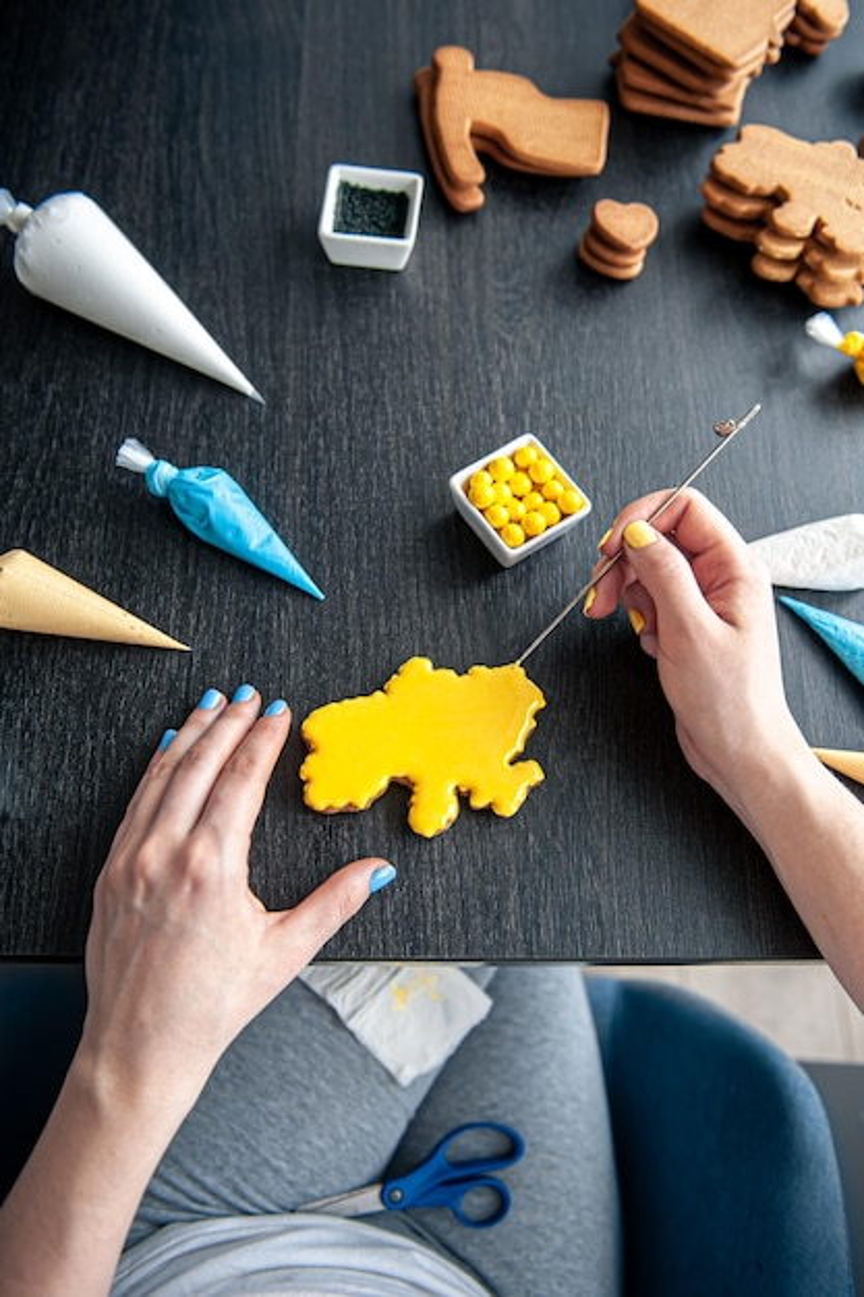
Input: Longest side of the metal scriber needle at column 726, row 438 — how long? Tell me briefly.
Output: 20.8 centimetres end to end.
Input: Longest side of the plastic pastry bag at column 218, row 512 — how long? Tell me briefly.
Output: 15.6 centimetres end to end.
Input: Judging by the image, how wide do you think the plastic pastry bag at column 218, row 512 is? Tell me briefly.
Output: Roughly 4.1 centimetres.
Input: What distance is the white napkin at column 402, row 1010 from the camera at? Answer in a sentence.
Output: It's 90.3 centimetres away.
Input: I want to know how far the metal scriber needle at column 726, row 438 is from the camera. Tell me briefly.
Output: Maybe 81.6 centimetres.
